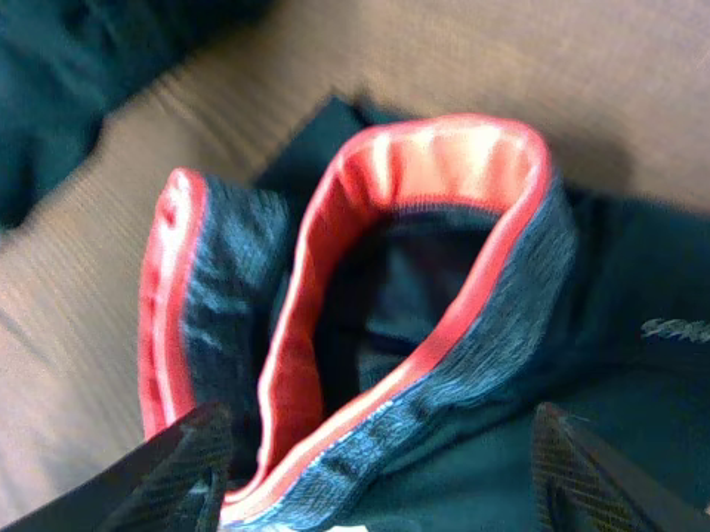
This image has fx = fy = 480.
Gripper needs to face the dark garment at <76, 50>. What's the shift across and up/down, in centimeters? Roughly is fine. Positive means right and up.
=> -22, 7
The dark garment at <76, 50> — how far ahead of the fingertips along the approach axis, in centimeters? Roughly is fine.
=> 29
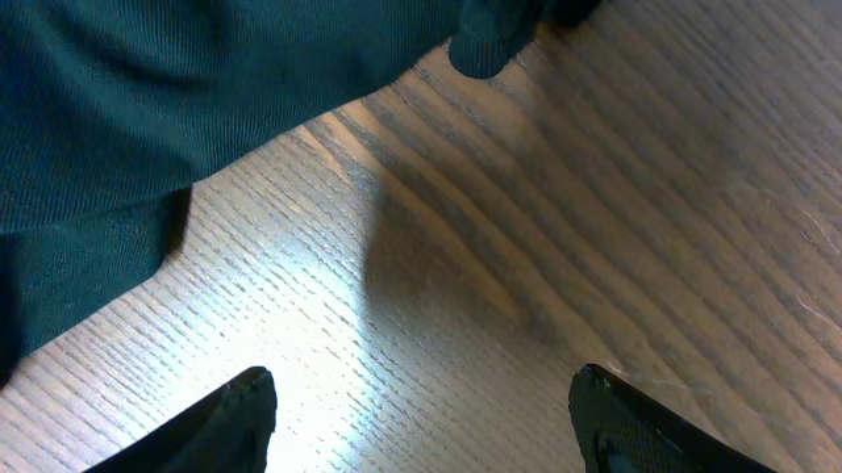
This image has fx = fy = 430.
Gripper needs to face the dark garment at <153, 86>. What's the shift across and up/down, in centimeters? Roughly is fine. Count right and up as positive.
=> -7, 6
The dark garment at <153, 86> — how far ahead of the fingertips along the approach axis, in centimeters? Roughly is fine.
=> 5
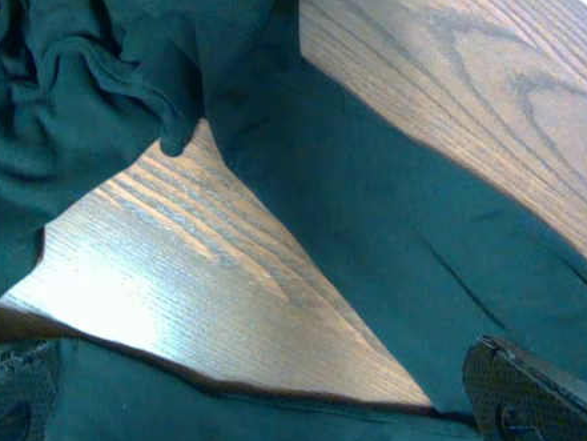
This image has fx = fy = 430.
Gripper needs to face the trousers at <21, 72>. What's the shift across and up/down, in centimeters? Roughly is fine. Count right and up as positive.
=> -15, 3
The trousers — how far ahead of the fingertips along the approach axis, in centimeters? Roughly is fine.
=> 20
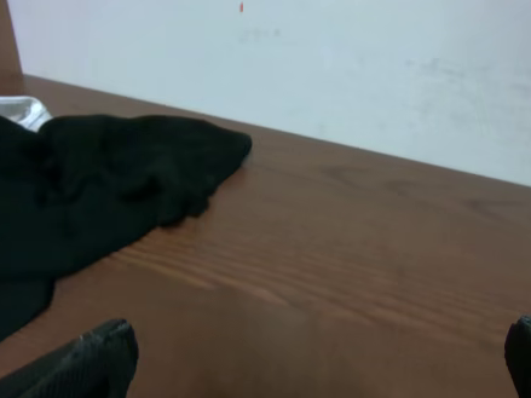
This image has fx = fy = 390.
The black garment at <56, 194> — how far ahead of the fingertips along the approach axis, in centimeters? Roughly is fine.
=> 23
